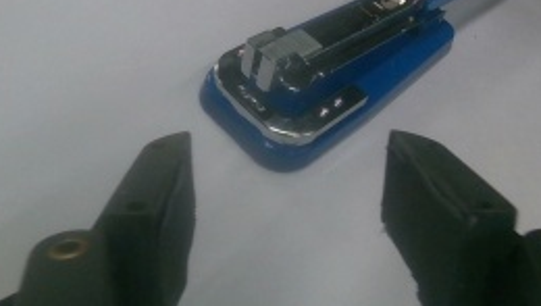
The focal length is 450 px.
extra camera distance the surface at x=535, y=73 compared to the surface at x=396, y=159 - 0.15m
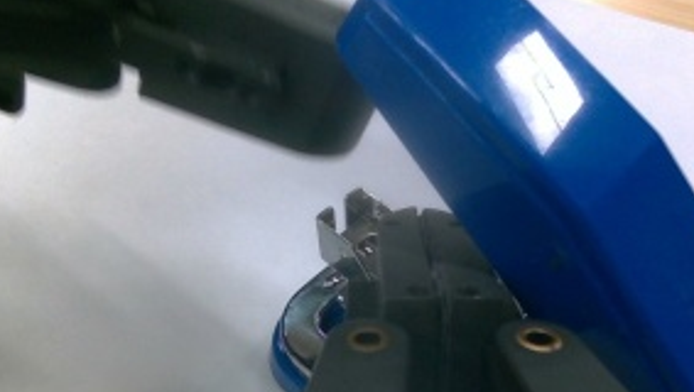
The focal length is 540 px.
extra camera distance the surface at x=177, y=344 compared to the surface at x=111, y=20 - 0.07m
